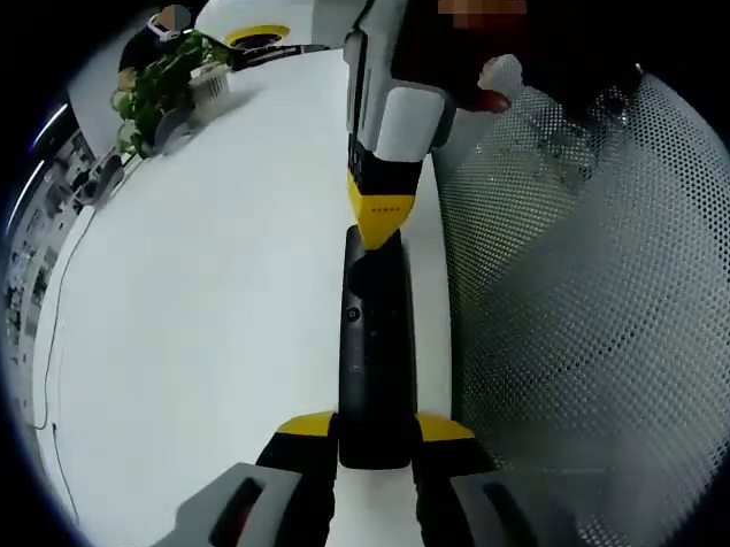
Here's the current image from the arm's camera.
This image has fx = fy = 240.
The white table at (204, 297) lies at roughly 16.1 centimetres from the camera.
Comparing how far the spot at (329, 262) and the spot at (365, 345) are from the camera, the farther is the spot at (329, 262).
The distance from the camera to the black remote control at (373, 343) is 11.5 centimetres.
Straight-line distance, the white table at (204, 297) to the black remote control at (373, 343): 14.0 centimetres.
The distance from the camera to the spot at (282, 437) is 7.6 centimetres.
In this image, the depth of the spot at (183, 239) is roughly 19.5 centimetres.
